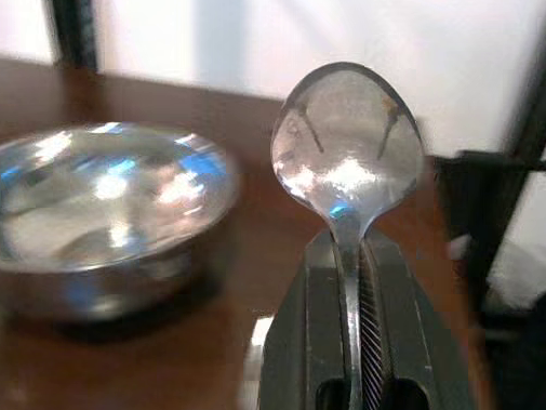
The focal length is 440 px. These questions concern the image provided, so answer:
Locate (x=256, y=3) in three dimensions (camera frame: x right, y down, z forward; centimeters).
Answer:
(-3.1, -38.4, 82.1)

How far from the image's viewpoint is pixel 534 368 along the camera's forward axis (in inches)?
33.48

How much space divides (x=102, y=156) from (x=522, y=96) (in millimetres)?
740

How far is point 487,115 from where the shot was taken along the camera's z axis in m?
0.83

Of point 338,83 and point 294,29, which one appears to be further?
point 294,29

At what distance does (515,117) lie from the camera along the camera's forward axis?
0.77 meters

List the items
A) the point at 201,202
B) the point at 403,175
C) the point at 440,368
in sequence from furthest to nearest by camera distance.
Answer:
1. the point at 201,202
2. the point at 403,175
3. the point at 440,368

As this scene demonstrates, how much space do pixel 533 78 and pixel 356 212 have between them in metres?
0.77

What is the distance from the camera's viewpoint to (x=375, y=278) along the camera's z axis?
3.25 inches

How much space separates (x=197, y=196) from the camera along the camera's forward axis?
294 millimetres

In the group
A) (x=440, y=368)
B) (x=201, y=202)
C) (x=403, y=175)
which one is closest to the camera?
(x=440, y=368)

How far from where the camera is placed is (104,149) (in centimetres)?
31.0

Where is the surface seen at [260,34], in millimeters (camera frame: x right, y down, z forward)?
(-25, -334, 843)

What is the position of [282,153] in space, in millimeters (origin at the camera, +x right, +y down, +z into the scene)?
(3, -15, 129)

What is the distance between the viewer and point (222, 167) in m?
0.29

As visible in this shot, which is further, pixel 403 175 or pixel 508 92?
pixel 508 92

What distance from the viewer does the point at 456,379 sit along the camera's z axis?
0.216 feet

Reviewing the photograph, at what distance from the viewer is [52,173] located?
0.29 meters

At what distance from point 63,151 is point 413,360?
28.6cm

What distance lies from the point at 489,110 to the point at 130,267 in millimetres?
812

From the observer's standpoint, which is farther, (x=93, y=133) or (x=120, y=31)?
(x=120, y=31)

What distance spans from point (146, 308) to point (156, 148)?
11.9 cm

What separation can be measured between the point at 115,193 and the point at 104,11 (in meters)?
0.71
